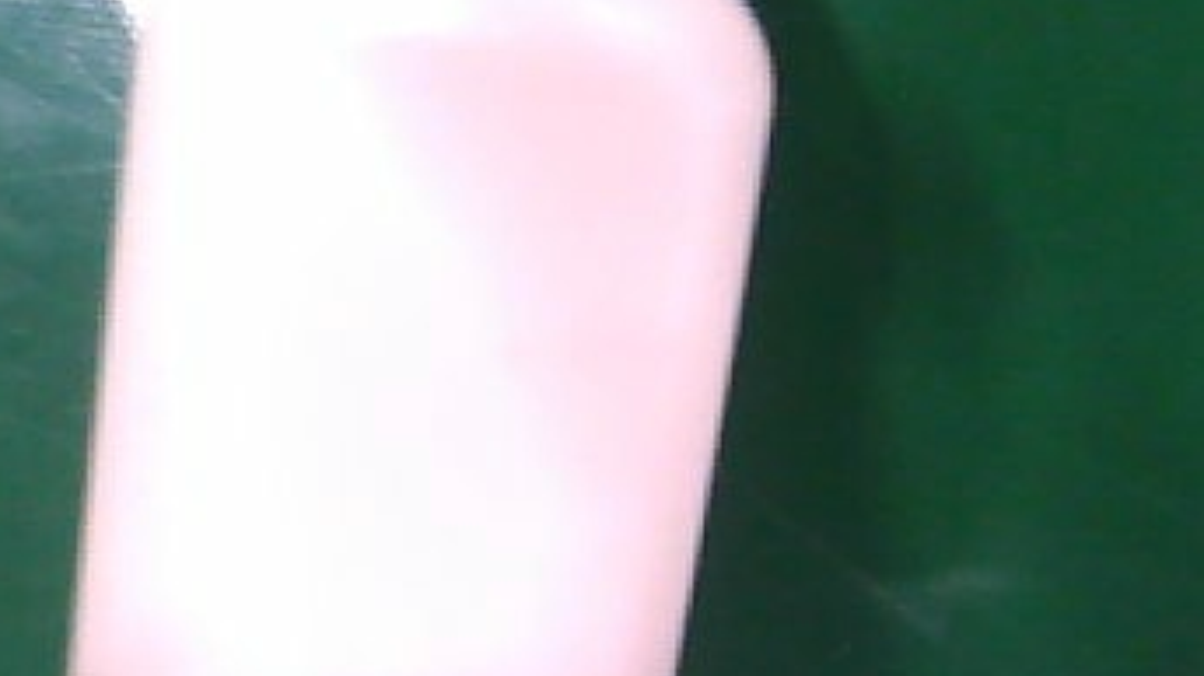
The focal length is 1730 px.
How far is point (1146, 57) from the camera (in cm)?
15.0
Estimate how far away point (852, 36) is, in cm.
15.1
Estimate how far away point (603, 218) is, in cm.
9.8
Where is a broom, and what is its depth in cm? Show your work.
Position in the image: (400, 614)
Opposite edges: (79, 577), (681, 645)
Size in the image = √((681 − 79)² + (645 − 577)²) = 606 px
True size ≈ 3.9 cm
Depth = focal length × true size / size in the image = 1730 × 3.9 / 606 = 11.1 cm
